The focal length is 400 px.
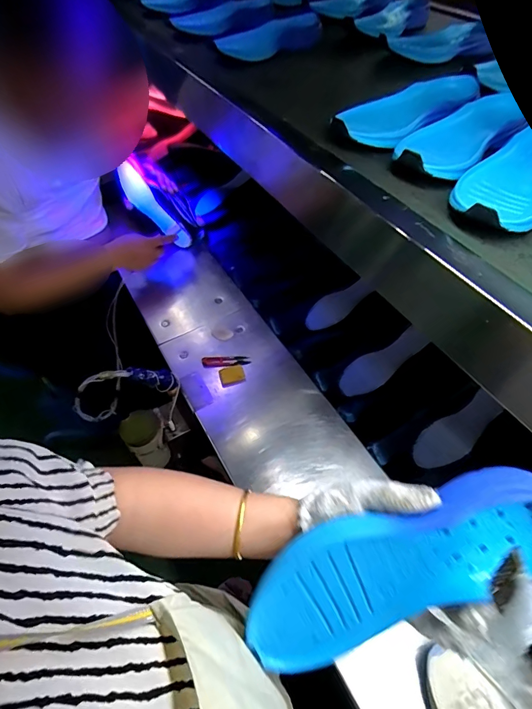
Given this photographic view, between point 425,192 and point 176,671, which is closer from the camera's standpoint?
point 176,671

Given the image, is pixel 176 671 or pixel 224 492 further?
pixel 224 492

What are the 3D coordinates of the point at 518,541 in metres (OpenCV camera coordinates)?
(0.196, 0.145, 0.309)

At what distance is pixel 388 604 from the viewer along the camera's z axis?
0.321 meters

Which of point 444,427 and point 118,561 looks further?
point 444,427

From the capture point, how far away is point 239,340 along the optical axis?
906 millimetres

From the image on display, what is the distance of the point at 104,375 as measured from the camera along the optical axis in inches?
26.80

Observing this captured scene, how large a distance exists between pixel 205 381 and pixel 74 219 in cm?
53.0

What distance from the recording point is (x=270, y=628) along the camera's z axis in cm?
32.0

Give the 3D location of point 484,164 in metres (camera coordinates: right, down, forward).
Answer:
(0.268, -0.233, 0.489)

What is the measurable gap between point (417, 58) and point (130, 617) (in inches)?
40.35

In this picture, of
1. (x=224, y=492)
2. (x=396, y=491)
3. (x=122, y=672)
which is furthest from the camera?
(x=224, y=492)

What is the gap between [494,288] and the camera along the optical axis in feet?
1.238

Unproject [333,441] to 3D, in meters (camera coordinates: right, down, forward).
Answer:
(0.127, 0.164, 0.747)

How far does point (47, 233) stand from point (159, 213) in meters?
0.262

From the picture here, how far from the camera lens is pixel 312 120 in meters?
0.921

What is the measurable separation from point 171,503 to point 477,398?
2.134ft

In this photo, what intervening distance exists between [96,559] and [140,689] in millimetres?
70

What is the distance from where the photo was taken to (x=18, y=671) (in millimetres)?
174

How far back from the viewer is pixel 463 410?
77.5 centimetres

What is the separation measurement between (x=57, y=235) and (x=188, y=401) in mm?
512

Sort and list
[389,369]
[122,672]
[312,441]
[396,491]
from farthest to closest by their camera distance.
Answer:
[389,369], [312,441], [396,491], [122,672]

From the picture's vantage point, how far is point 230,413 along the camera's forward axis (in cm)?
79.2
